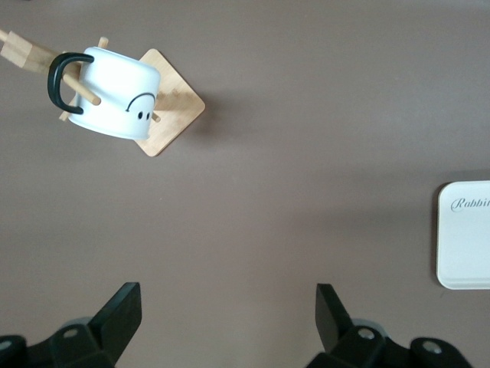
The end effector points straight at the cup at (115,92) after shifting 135 mm to the left and 151 mm up.
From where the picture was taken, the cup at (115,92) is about 323 mm away.
